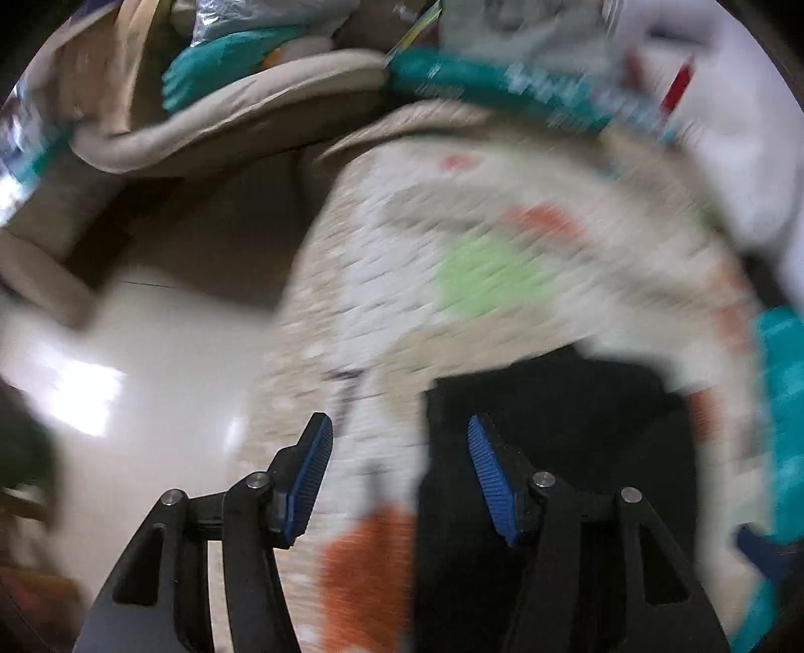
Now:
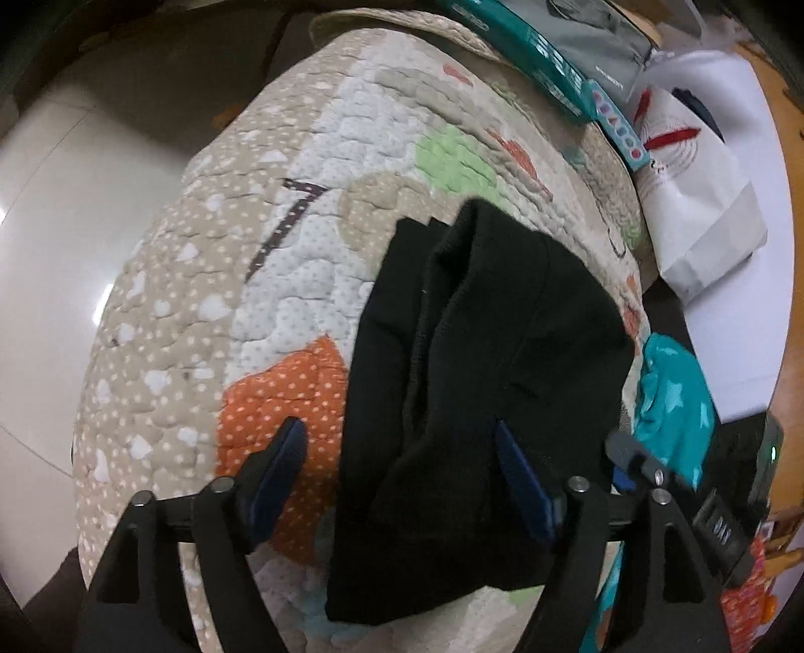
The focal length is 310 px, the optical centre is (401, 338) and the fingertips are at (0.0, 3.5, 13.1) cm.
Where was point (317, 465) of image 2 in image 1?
[395, 589]
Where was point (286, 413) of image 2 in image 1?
[366, 561]
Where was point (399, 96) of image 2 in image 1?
[407, 229]
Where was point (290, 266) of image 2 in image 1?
[352, 450]
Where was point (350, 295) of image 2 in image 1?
[403, 462]
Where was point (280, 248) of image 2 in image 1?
[342, 436]
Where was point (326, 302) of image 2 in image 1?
[384, 473]
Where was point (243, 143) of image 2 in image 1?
[289, 339]
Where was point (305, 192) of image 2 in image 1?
[350, 379]
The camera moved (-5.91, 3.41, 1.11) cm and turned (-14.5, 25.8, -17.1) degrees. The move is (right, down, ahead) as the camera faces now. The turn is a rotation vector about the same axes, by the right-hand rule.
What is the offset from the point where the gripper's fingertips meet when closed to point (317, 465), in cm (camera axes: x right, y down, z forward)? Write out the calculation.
Match in image 1: (395, 589)
Lens distortion: too large to triangulate
Depth ~ 11.5 cm
Right of the camera ~ -3.4 cm
Down from the camera ~ 5.2 cm
From the fingertips = (right, down, depth) - fingertips = (-3.4, 5.2, 11.5) - (0.0, 3.5, 13.1) = (-3.4, 1.7, -1.6) cm
Would closing now pinch that exact spot? maybe
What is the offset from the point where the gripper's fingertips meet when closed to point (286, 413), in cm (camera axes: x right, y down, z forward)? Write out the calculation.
Match in image 1: (366, 561)
Lens distortion: too large to triangulate
Depth ~ 11.4 cm
Right of the camera ~ -4.5 cm
Down from the camera ~ 3.0 cm
From the fingertips = (right, down, depth) - fingertips = (-4.5, 3.0, 11.4) - (0.0, 3.5, 13.1) = (-4.5, -0.5, -1.7) cm
Would closing now pinch that exact spot? maybe
